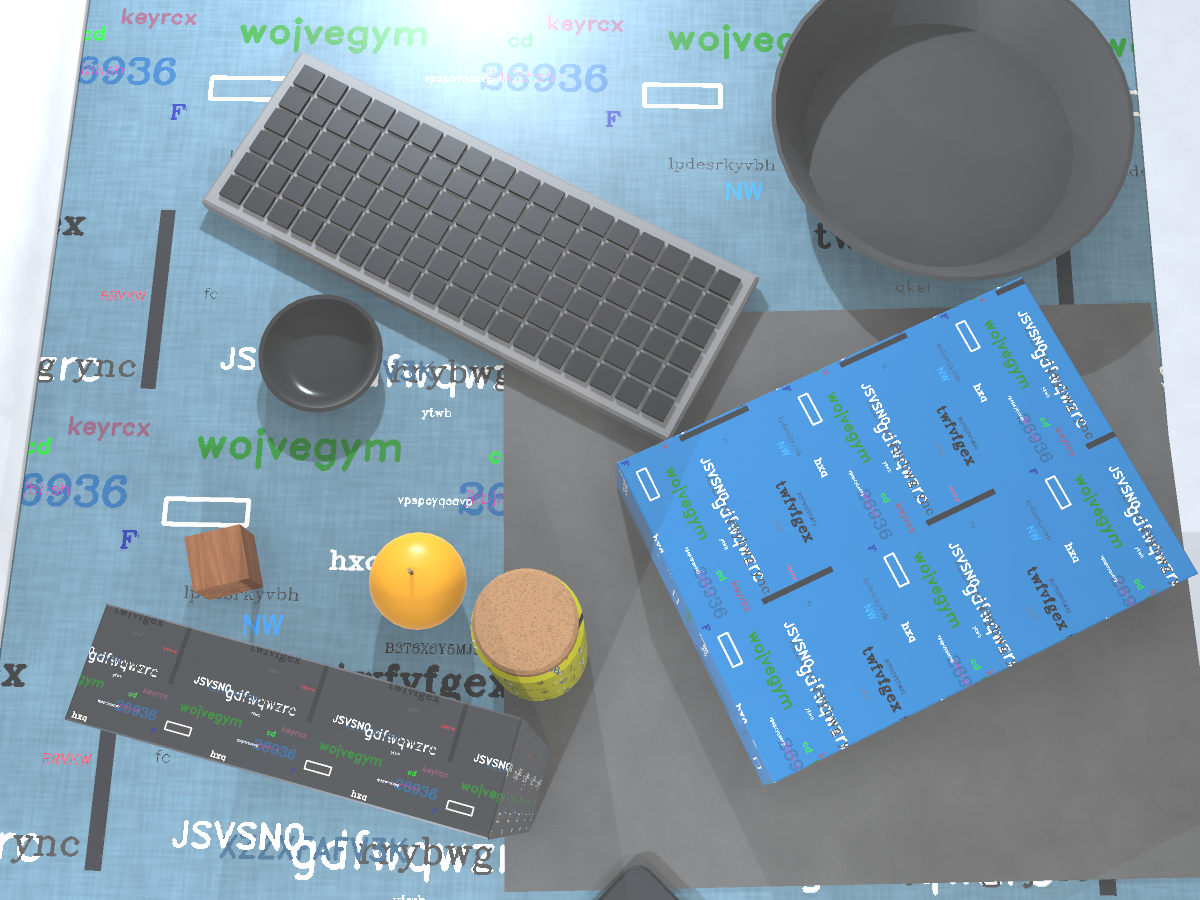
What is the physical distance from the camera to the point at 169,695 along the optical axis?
569 mm

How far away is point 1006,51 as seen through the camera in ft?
3.142

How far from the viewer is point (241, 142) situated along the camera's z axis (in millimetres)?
934

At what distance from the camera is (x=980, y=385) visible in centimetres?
83.4

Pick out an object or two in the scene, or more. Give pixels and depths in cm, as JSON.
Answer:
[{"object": "cube", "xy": [223, 562], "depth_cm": 83.6}, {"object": "bowl", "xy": [320, 353], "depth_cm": 90.3}]

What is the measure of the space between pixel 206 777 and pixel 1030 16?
2.441ft

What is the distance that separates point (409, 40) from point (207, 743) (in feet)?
1.900

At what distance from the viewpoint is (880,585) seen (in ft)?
2.632

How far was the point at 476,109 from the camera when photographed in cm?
95.4

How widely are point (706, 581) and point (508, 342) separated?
0.693ft

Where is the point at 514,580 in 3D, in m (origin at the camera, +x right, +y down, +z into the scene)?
(-0.045, 0.069, 0.720)

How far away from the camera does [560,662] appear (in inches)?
28.16

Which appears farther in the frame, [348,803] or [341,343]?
[341,343]

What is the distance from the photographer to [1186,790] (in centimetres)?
82.8

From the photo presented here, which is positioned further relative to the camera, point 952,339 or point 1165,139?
point 1165,139

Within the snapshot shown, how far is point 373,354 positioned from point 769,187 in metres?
0.294

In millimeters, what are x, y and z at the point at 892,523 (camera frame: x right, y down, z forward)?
(175, 44, 812)

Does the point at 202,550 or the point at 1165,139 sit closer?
the point at 202,550
